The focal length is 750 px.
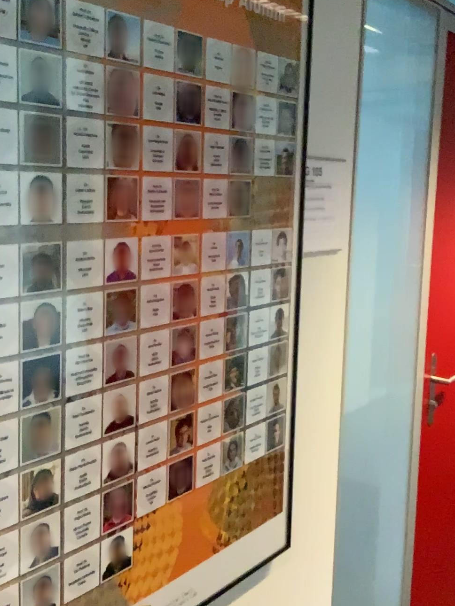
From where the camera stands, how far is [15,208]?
3.30ft

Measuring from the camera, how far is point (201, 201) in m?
1.31

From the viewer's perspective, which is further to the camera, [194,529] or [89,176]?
[194,529]

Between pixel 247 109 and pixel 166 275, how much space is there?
363mm

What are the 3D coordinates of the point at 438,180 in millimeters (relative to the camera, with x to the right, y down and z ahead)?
(635, -370, 2242)

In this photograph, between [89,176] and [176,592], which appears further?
[176,592]

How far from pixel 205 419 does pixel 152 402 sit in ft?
0.52

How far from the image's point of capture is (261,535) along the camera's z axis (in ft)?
5.34

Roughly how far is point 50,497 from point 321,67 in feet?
3.42

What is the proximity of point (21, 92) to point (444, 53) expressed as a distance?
157 centimetres

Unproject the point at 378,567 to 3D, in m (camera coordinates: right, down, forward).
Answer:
(0.46, 0.81, 2.35)

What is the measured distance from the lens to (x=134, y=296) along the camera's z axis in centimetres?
121

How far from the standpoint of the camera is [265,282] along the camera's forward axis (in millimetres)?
1507

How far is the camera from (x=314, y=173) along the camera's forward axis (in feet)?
5.34

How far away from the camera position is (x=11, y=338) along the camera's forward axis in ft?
3.38

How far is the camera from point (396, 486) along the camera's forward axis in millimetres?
2370

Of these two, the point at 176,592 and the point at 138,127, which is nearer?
the point at 138,127

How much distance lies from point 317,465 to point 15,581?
89 cm

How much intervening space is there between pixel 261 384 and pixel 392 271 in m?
0.70

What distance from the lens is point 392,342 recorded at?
2.15 meters

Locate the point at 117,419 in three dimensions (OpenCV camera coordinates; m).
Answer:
(-0.17, 0.18, 1.21)
